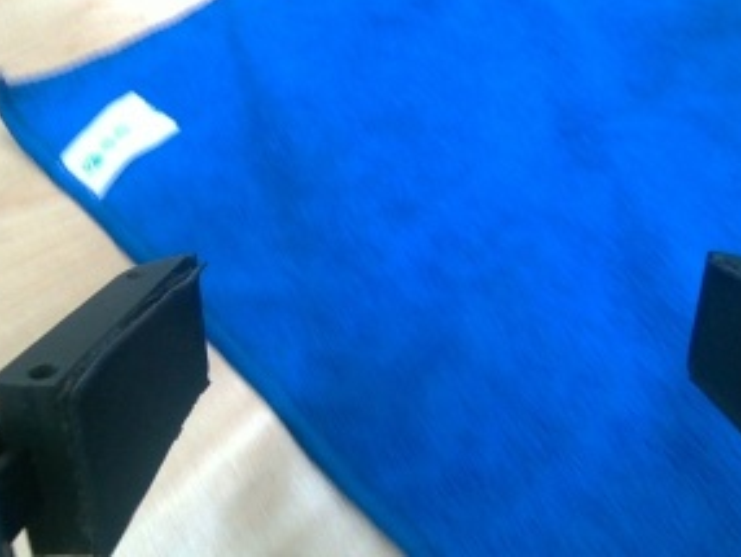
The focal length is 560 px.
From where this photo was taken, how far away is the white tag at (128, 130)? Answer in a sentence.
The distance between the lens and the white tag at (128, 130) is 18.4 cm.
What size is the white tag at (128, 130) along its longest edge? Answer in a sentence.
The true length of the white tag at (128, 130), not its pixel size, is 3.4 cm.
Guess how far the blue towel at (452, 136) is from the lens. Answer in a sentence.
From the viewpoint of this photo, the blue towel at (452, 136) is 18.9 cm away.
